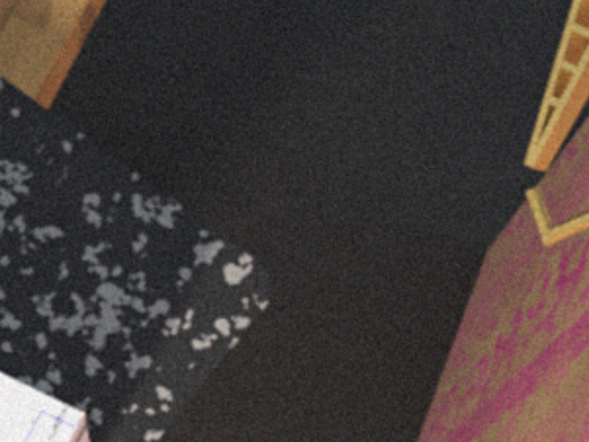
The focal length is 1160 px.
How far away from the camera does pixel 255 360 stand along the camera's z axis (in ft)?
3.936

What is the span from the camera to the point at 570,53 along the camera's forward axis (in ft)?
1.565

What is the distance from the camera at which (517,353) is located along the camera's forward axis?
87.6 cm

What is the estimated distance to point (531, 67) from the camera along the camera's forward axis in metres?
1.386
